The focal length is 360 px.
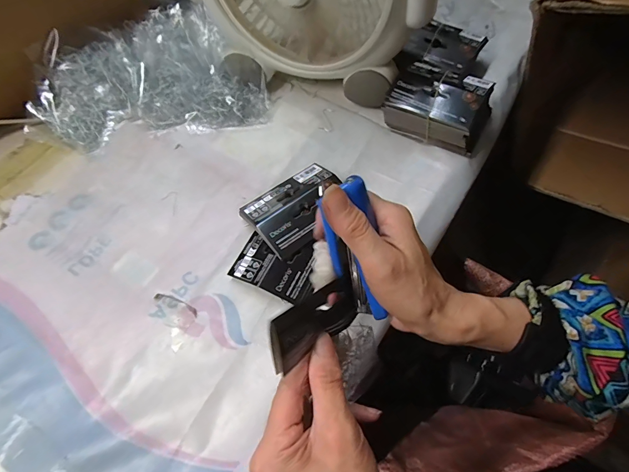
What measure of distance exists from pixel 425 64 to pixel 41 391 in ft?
1.659

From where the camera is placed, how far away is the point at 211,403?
1.042 feet

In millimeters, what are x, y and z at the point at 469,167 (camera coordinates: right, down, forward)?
(179, -78, 393)

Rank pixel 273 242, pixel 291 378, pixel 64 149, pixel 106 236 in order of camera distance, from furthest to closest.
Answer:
pixel 64 149
pixel 106 236
pixel 273 242
pixel 291 378

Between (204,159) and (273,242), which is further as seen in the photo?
(204,159)

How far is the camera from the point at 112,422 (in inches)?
12.65

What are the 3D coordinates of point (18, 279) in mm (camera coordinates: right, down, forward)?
(-282, 41, 378)

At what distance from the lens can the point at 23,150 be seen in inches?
17.52

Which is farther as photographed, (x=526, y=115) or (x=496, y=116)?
(x=526, y=115)

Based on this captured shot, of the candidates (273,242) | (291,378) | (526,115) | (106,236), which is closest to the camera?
(291,378)

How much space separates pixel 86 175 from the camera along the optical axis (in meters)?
0.425

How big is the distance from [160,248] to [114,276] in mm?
48

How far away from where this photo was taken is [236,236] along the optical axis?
385 millimetres

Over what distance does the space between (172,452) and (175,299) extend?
0.424ft

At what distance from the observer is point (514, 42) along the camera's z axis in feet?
1.493

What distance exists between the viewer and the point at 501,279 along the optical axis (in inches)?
16.55

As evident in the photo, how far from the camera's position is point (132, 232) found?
0.394 m

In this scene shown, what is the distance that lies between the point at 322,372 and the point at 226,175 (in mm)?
265

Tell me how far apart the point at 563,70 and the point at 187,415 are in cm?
83.3

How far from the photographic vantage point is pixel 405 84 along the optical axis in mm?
389

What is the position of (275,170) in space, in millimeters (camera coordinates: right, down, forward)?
(-42, -75, 412)

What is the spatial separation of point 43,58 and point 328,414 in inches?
19.03

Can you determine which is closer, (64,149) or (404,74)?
(404,74)
